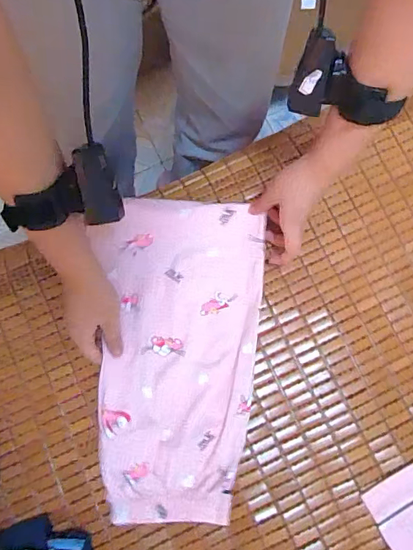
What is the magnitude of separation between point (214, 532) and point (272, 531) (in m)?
0.069

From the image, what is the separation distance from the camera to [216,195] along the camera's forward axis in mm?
576

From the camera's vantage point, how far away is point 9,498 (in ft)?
1.697

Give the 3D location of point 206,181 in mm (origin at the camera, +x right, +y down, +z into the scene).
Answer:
(0, -127, 587)

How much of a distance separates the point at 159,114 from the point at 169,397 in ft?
2.791

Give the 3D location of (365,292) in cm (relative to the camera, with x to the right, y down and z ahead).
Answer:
(20.5, 2.2, 55.5)

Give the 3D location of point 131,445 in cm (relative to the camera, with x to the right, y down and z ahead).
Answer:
(-8.4, 19.1, 48.3)

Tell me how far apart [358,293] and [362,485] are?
231mm

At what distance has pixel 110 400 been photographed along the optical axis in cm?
48.7

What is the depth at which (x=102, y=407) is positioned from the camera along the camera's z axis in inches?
19.07

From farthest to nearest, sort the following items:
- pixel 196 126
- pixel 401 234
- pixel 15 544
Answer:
pixel 196 126 > pixel 401 234 > pixel 15 544

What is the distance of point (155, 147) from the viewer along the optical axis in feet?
3.733

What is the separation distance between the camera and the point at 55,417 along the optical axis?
53.0 cm

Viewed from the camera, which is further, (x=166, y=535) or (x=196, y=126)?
(x=196, y=126)

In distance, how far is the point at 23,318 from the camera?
0.551 metres

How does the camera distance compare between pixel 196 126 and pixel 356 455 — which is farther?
pixel 196 126

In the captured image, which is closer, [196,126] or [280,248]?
[280,248]

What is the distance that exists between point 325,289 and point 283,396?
145 mm

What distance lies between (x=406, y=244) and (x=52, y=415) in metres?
0.501

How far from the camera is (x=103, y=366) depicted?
1.623ft

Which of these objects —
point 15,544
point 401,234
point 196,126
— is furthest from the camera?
point 196,126

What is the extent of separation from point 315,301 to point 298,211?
13.0cm

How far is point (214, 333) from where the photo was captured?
1.751 feet
